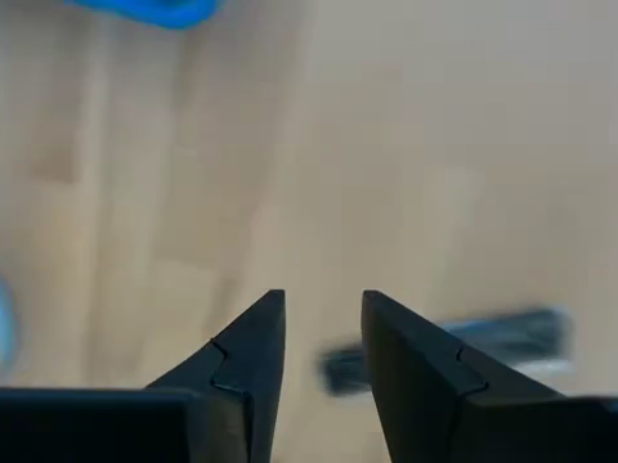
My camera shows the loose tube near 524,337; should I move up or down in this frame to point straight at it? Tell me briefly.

Down from the camera's view.

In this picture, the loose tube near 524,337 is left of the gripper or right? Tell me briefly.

I'm going with right.

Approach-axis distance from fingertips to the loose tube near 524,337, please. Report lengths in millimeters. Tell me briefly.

Roughly 83 millimetres ahead of the tips.

